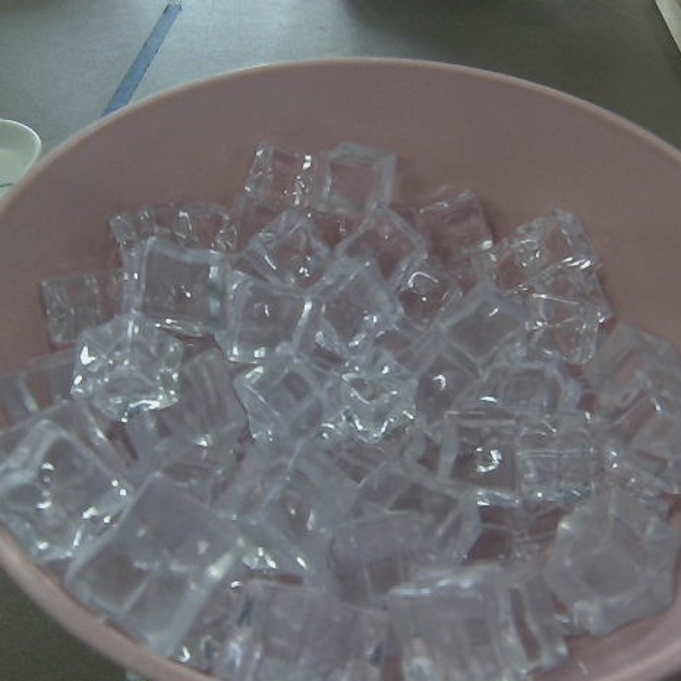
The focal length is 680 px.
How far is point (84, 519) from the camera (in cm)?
12.3
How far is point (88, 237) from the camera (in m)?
0.200
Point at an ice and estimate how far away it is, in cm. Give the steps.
Location: (609, 564)
Endpoints: (572, 512), (658, 613)
Apparent size = sqrt((658 - 572)**2 + (613 - 512)**2) = 133 px
True size ~ 3.1 cm
Depth = focal length * true size / apparent size = 680 * 3.1 / 133 = 15.8 cm
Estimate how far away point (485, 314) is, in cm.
20.4
